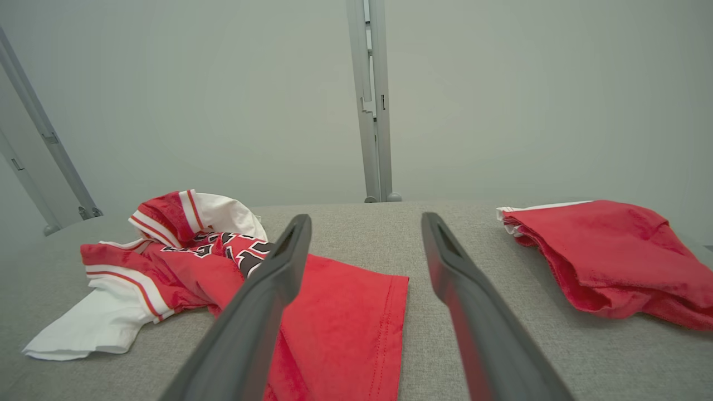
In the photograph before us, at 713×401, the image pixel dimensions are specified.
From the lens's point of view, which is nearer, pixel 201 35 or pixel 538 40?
pixel 538 40

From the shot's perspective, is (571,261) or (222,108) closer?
(571,261)

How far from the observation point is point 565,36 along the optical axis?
1.801ft

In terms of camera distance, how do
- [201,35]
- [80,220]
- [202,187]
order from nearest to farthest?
[201,35] → [202,187] → [80,220]

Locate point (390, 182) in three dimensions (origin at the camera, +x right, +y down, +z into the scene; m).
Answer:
(0.093, -0.044, 0.756)

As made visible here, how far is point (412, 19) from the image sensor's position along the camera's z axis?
22.80 inches

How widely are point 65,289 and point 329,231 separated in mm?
343

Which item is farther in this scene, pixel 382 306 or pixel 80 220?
pixel 80 220

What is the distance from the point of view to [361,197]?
785mm

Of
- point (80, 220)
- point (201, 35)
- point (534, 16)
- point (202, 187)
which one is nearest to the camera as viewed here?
point (534, 16)

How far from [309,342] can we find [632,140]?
0.82 m

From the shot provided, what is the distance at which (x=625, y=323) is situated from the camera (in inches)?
8.65

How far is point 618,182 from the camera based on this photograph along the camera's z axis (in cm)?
65.7

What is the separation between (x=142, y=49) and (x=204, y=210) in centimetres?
65.3

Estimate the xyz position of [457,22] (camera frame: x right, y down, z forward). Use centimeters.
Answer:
(21.2, -37.1, 56.9)

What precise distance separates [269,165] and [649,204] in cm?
100.0

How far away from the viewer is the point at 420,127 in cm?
67.7

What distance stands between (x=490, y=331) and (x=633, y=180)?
0.88m

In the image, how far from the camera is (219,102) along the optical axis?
28.28 inches

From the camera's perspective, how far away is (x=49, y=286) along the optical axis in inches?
13.39

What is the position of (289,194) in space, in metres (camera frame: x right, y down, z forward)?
(-0.195, -0.015, 0.811)

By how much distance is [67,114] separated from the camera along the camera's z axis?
802 millimetres

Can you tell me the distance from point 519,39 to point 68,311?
33.66 inches
